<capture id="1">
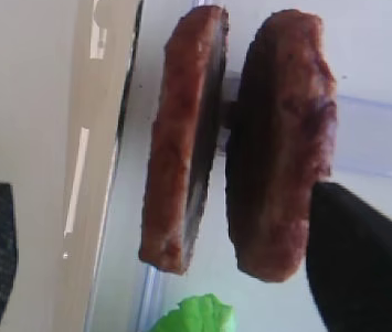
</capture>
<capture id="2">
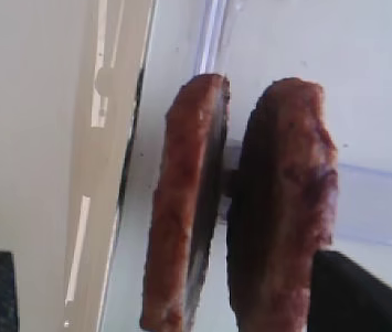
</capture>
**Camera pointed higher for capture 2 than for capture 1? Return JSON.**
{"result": "yes"}

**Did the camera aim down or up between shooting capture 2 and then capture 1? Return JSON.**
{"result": "down"}

